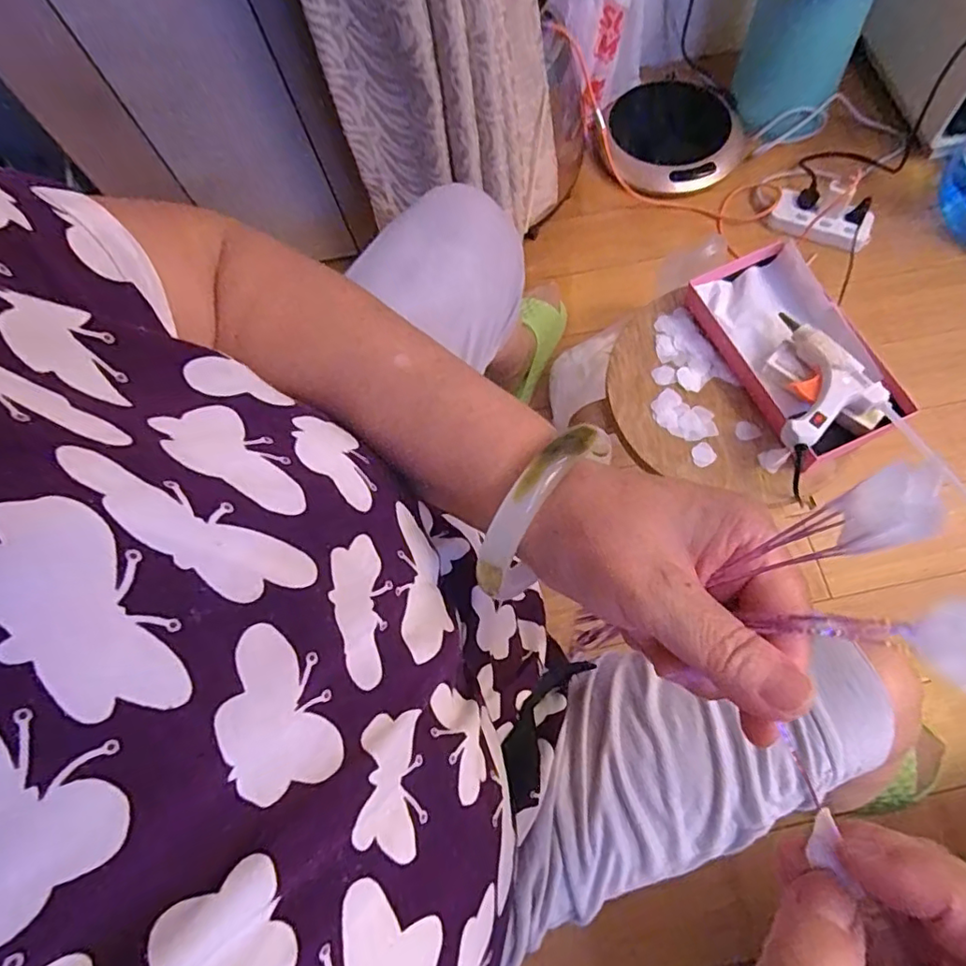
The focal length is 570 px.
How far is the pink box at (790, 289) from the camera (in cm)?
55.3
